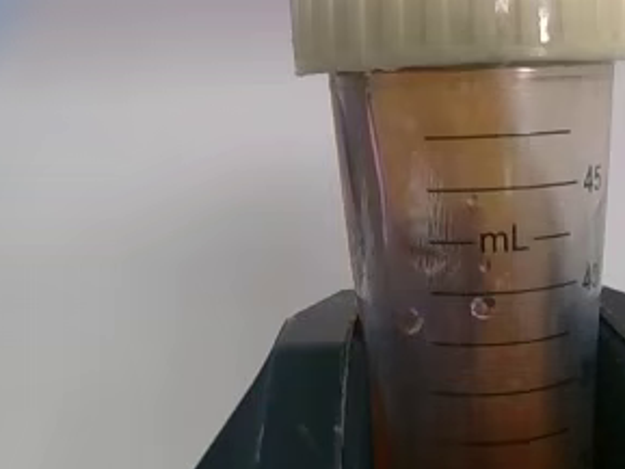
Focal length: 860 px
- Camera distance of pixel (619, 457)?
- 7.3 cm
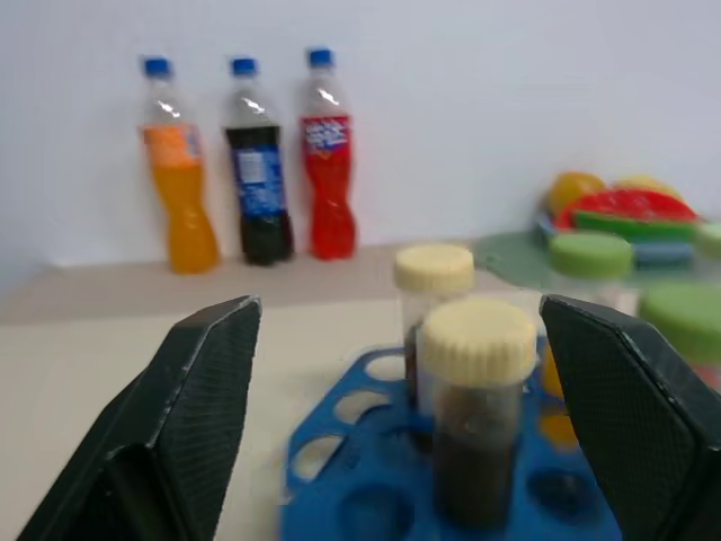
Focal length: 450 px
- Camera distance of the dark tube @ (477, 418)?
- 13.6 cm
